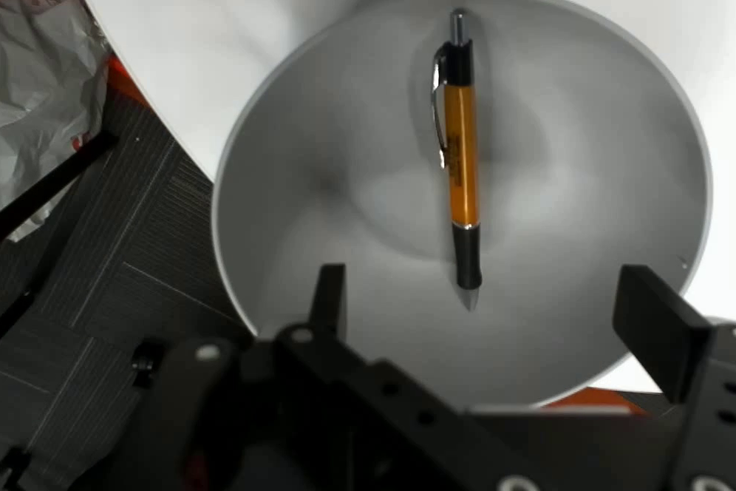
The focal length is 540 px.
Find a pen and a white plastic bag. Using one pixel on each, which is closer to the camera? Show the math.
Pen: pixel (454, 53), depth: about 20.1 cm
White plastic bag: pixel (5, 90), depth: about 76.5 cm
Depths: 20.1 < 76.5
Answer: pen
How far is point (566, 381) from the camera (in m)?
0.216
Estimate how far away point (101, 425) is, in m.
1.433
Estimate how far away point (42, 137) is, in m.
0.843
